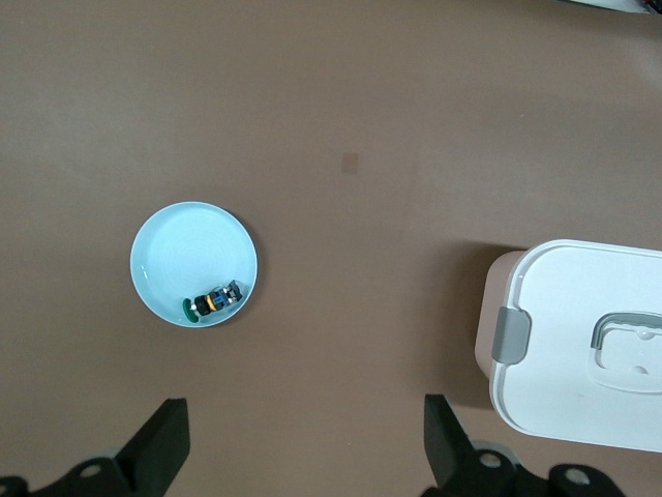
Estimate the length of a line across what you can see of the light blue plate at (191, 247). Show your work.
Physical size ~ 18.5 cm
Edges: (130, 264), (257, 264)
Size in pixels = 257 - 130 = 127 px
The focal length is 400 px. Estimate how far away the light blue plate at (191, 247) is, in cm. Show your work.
Depth = focal length * physical size / size in pixels = 400 * 18.5 / 127 = 58.3 cm
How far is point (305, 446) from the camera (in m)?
0.627
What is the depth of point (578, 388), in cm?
46.8
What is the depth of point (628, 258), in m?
0.454
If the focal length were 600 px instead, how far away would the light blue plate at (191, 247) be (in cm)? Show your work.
Depth = focal length * physical size / size in pixels = 600 * 18.5 / 127 = 87.4 cm
